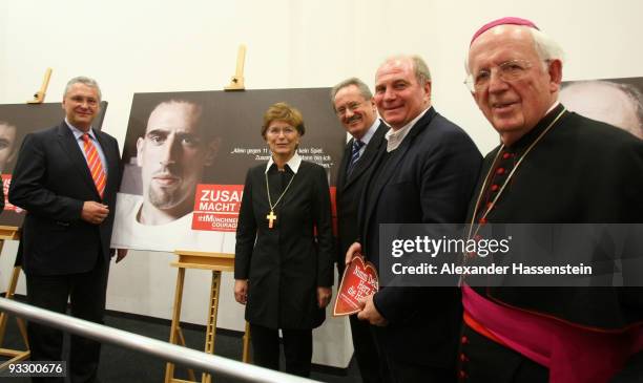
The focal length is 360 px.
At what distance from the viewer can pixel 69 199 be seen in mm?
2098

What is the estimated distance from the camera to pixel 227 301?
3.24m

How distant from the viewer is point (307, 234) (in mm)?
1863

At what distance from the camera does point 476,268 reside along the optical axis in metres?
0.91

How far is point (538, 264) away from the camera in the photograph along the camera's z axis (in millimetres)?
780

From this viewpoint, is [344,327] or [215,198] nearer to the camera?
[215,198]

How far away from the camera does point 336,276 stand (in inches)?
110

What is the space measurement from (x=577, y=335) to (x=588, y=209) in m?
0.25

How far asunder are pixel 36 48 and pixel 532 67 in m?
4.95

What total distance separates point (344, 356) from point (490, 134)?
192 cm

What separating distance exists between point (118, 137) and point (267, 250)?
8.88 ft

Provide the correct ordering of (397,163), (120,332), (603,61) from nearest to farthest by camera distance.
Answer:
(120,332)
(397,163)
(603,61)

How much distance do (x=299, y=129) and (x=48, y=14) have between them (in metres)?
3.75

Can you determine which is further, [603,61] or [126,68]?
[126,68]

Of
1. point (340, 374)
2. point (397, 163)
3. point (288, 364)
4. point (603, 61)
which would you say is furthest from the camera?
point (340, 374)

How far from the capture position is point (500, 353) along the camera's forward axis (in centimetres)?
81

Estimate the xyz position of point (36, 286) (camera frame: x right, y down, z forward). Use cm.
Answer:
(-167, 56, 212)

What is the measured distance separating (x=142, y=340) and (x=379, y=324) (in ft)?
2.32

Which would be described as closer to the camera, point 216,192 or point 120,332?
point 120,332

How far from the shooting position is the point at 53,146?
217 cm

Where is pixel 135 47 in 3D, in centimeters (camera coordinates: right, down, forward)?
(-183, -142, 356)

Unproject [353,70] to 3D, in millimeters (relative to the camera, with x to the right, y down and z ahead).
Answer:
(250, -944, 2830)

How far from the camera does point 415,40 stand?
2654 mm
